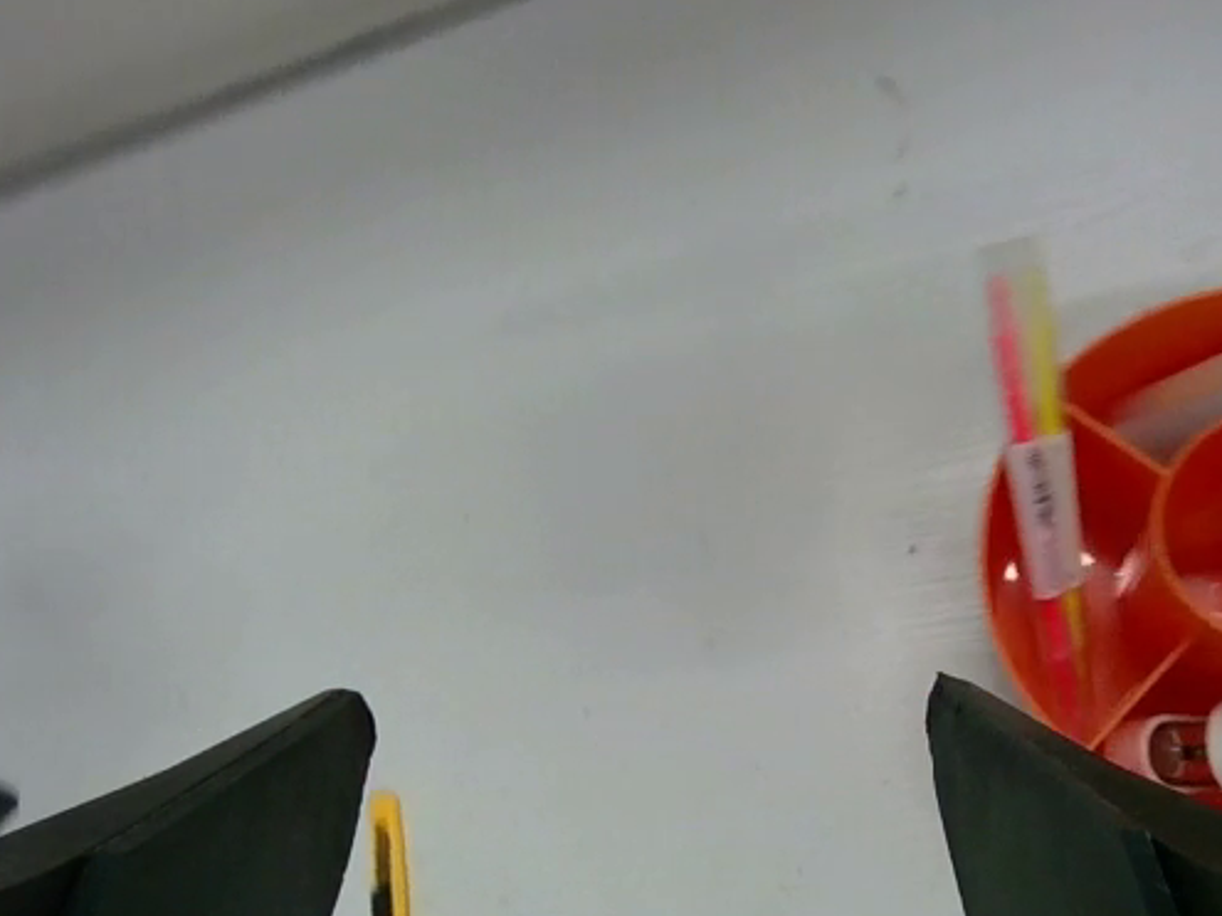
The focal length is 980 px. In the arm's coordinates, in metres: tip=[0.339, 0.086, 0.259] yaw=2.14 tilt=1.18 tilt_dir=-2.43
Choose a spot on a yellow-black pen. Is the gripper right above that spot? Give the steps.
Yellow-black pen: at (388, 899)
Where the gripper would land: (880, 795)
Offset right in the picture ≈ -0.207 m
Offset up in the picture ≈ -0.038 m
Picture right, in the arm's axes = (cos(yaw), sin(yaw)) = (cos(2.14), sin(2.14)) = (-0.539, 0.842)
Picture up, in the arm's axes = (-sin(yaw), cos(yaw)) = (-0.842, -0.539)
Move = offset right × picture right + offset up × picture up = -0.207 × (-0.539, 0.842) + (-0.038) × (-0.842, -0.539) = (0.144, -0.154) m
Goal = tip + move = (0.339, 0.086) + (0.144, -0.154) = (0.483, -0.068) m
Distance to move = √(0.144² + (-0.154)²) = 0.211 m
Lined up (within 0.02 m)? 0.211 ≥ 0.02, so no
